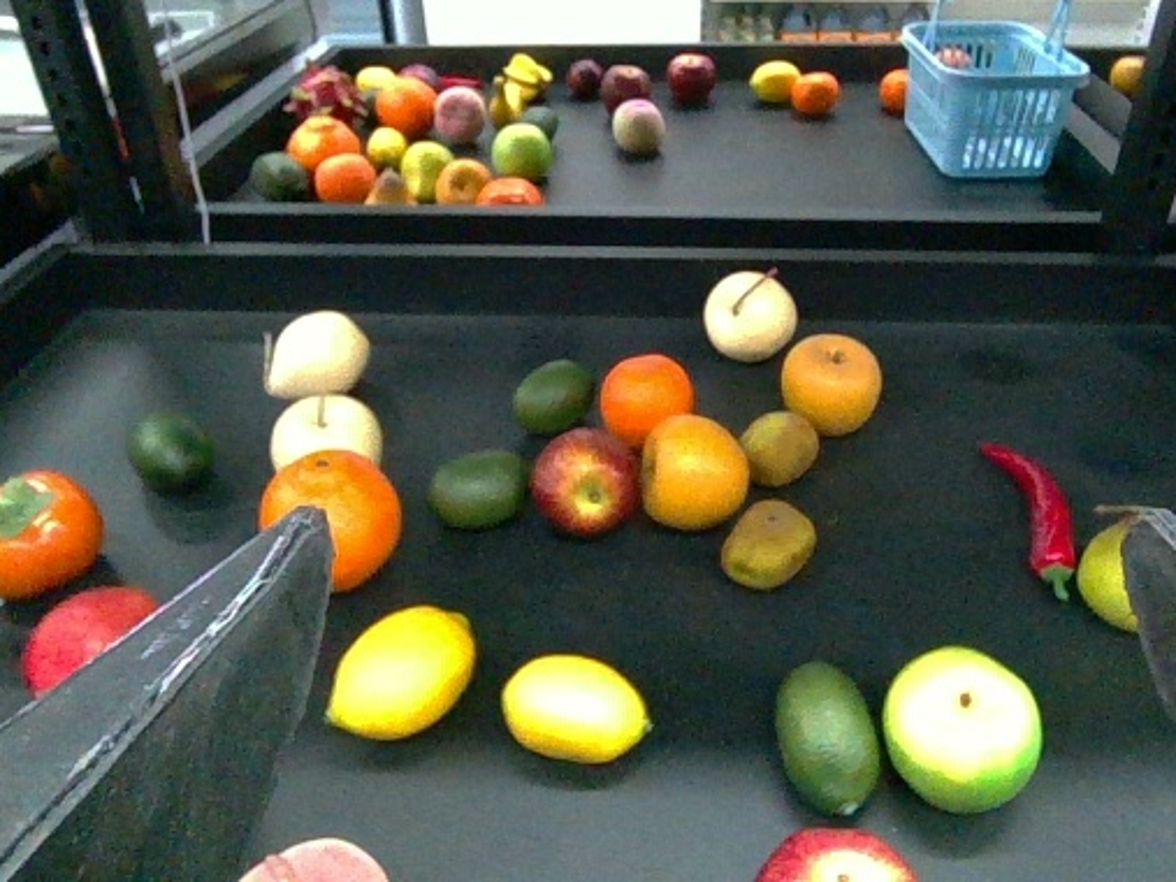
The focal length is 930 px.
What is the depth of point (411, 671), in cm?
53.4
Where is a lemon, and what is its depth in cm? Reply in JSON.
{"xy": [578, 709], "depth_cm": 52.4}
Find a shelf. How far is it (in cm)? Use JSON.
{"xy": [924, 467], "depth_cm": 76.1}
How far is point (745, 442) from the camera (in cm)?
75.2
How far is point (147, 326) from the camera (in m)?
0.977
